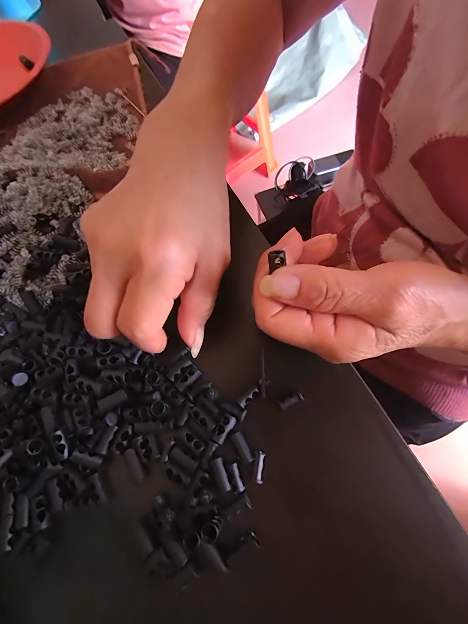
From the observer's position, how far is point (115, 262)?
0.140m

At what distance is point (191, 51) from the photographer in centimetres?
20.8

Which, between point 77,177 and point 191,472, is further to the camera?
point 77,177

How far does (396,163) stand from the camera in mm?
242

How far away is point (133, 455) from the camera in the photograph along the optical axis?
0.179 metres

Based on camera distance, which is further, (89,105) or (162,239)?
(89,105)

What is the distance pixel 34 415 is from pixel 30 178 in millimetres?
203

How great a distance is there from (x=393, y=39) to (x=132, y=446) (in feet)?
1.161

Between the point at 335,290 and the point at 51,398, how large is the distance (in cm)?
18.9

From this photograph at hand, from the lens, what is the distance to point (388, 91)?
22.6 cm

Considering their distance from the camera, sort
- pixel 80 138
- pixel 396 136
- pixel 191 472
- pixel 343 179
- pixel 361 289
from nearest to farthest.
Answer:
pixel 361 289 → pixel 191 472 → pixel 396 136 → pixel 80 138 → pixel 343 179

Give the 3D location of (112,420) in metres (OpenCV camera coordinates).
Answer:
(-0.077, 0.069, 0.183)

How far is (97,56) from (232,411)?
0.454m

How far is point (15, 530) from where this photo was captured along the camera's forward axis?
0.561ft

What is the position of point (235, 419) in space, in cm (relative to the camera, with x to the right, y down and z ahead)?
(0.2, 6.7, 17.9)

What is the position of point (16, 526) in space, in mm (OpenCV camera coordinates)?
(-128, 127, 171)

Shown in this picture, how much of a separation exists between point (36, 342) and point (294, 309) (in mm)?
183

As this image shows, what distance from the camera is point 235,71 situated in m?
0.205

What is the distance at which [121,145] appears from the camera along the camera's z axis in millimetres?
282

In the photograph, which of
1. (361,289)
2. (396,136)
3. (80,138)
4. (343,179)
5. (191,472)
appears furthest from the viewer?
(343,179)

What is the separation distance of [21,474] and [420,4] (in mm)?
400

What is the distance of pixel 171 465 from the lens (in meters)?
0.172

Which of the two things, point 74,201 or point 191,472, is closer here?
point 191,472
